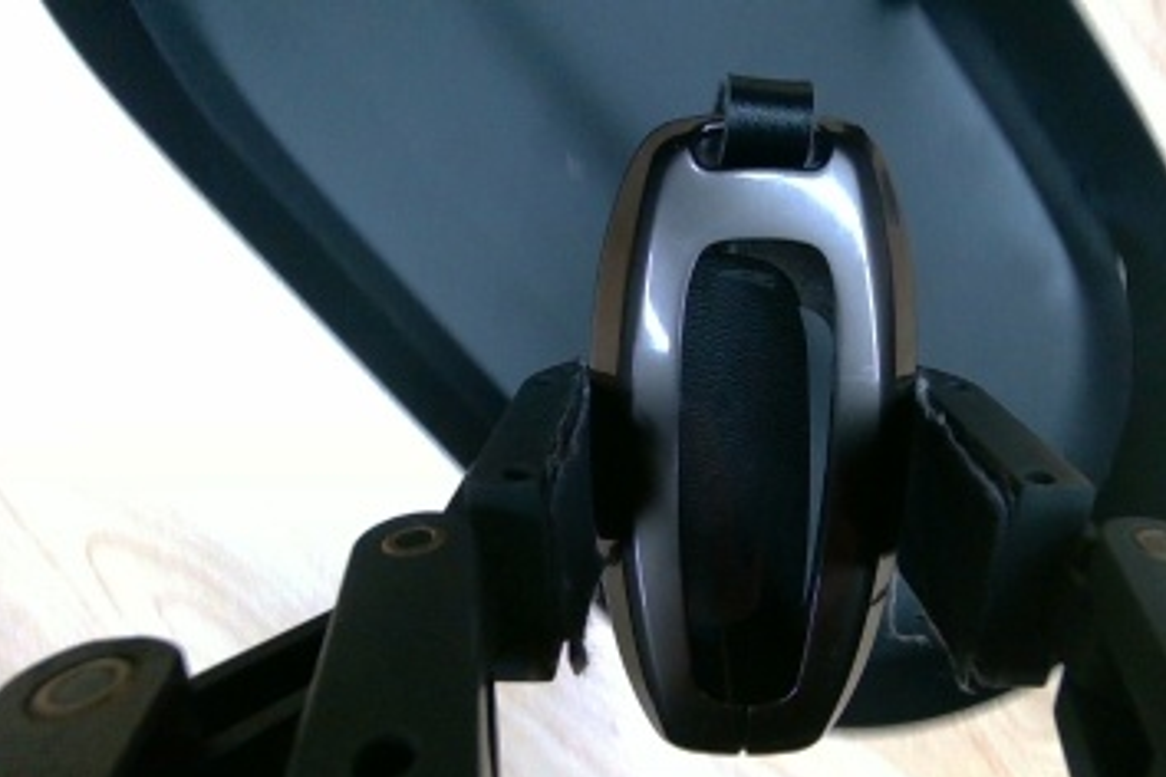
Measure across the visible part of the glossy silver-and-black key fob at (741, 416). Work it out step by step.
True span ≈ 3.8 cm
Edge pixels: (591, 416), (907, 416)
Span in pixels = 907 - 591 = 316 px
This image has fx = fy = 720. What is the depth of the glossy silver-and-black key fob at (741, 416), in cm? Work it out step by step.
Depth = focal length · true span / span in pixels = 720 · 3.8 / 316 = 8.7 cm
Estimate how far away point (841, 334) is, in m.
0.082
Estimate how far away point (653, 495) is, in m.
0.085
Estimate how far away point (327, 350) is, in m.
0.173
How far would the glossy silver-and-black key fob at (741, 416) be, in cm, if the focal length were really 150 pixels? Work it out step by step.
Depth = focal length · true span / span in pixels = 150 · 3.8 / 316 = 1.8 cm
